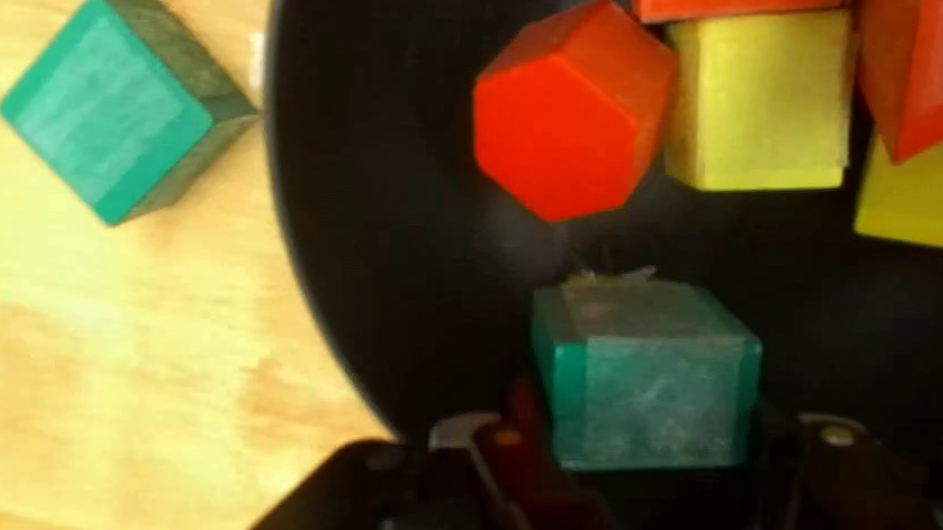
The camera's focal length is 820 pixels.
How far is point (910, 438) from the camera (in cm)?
17.2
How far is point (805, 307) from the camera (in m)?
0.194
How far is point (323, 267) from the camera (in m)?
0.149
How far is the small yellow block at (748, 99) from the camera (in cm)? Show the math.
Actual span ≈ 3.3 cm
Opposite edges: (676, 99), (851, 99)
Span in the image = 851 - 676 = 175 px
Distance from the camera = focal length · actual span / span in the image = 820 · 3.3 / 175 = 15.5 cm
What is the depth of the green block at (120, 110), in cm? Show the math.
Actual span ≈ 4.6 cm
Opposite edges: (57, 174), (194, 37)
Span in the image = √((194 - 57)² + (174 - 37)²) = 194 px
Distance from the camera = focal length · actual span / span in the image = 820 · 4.6 / 194 = 19.4 cm
